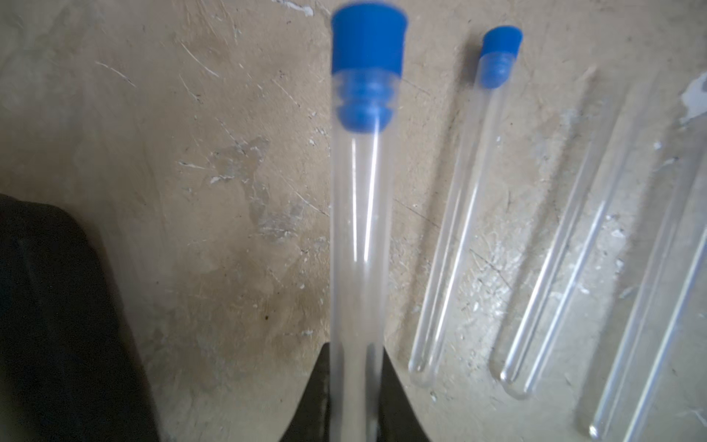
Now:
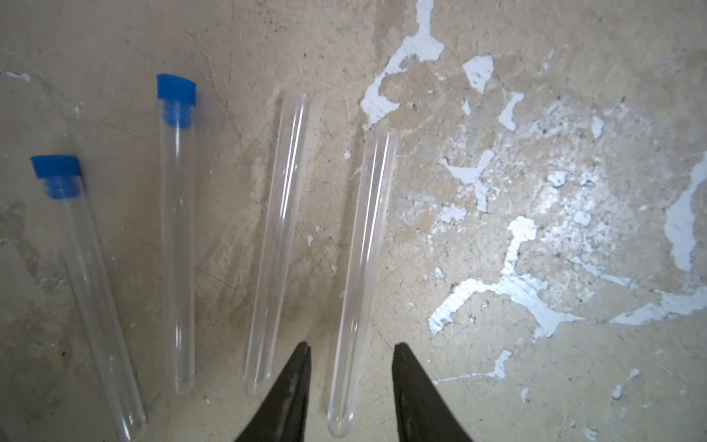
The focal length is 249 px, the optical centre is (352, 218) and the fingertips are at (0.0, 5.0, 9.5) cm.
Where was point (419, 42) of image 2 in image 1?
out of view
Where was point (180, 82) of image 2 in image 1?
[516, 38]
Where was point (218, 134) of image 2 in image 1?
[516, 102]
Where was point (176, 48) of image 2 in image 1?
[488, 9]
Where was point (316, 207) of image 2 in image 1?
[611, 195]
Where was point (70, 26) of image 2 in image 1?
out of view
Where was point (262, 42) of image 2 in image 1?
[585, 19]
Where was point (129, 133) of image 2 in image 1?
[413, 85]
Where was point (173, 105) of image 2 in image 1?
[505, 59]
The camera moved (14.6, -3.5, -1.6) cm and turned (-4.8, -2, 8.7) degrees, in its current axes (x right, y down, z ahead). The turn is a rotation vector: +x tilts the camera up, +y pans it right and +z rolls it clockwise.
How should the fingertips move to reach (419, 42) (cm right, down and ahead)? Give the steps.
Match in image 1: out of view, so can't triangulate
Depth ~ 11.7 cm
Right of the camera ~ 3.1 cm
Down from the camera ~ -7.7 cm
Offset = (right, down, depth) - fingertips = (3.1, -7.7, 11.7) - (0.0, 5.0, 9.5) = (3.1, -12.7, 2.2) cm
Between the fingers? no
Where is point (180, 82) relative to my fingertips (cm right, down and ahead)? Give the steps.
Match in image 1: (516, 38)
Lens distortion: small
Without the rotation = (516, 38) rotated by (4.8, 2, -8.7) degrees = (508, -27)
Shift in x = 508 - 180 = 328 px
Pixels from centre = 508 - 352 = 156 px
Depth = (focal length * move right - pixels from centre * move ahead) / shift = (249 * 14.6 - 156 * (-1.6)) / 328 = (3635.4 - (-249.6)) / 328 = 3885 / 328 = 11.8 cm
Right of the camera ~ -8.2 cm
Down from the camera ~ -6.0 cm
Offset = (right, down, depth) - fingertips = (-8.2, -6.0, 11.8) - (0.0, 5.0, 9.5) = (-8.2, -11.0, 2.3) cm
Between the fingers? no
